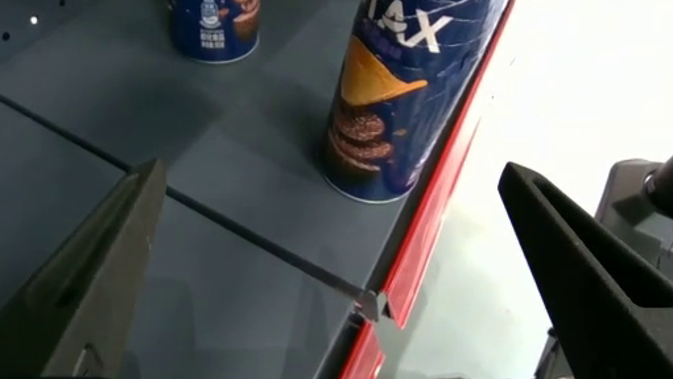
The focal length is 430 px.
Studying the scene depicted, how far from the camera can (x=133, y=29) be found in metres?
0.321

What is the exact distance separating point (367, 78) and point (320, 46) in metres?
0.158

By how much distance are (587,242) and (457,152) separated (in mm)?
229

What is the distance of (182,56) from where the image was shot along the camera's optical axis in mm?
312

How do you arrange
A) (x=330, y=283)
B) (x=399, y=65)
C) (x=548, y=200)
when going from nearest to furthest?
(x=548, y=200) < (x=399, y=65) < (x=330, y=283)

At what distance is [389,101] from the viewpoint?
0.666ft

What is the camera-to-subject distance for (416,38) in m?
0.175

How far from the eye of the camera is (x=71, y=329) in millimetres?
68

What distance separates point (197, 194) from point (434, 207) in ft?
0.500

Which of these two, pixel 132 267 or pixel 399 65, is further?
pixel 399 65

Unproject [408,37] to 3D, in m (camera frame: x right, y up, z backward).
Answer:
(0.028, 0.060, -0.175)

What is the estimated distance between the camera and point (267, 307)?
0.700ft

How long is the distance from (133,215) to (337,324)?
14.1 centimetres

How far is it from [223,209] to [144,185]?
141 mm

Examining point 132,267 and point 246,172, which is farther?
point 246,172

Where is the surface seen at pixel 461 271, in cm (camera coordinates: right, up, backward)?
(34.8, -23.2, -125.2)

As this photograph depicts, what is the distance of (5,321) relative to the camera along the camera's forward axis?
0.220 feet

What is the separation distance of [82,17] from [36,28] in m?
0.037

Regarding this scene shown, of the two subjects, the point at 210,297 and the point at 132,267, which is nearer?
the point at 132,267

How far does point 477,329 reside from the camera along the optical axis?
1.152 metres

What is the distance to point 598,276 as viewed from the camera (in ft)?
0.295

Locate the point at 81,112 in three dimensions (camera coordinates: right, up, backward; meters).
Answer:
(-0.164, 0.049, -0.266)

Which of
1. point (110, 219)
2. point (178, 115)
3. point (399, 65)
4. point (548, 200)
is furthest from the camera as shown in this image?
point (178, 115)
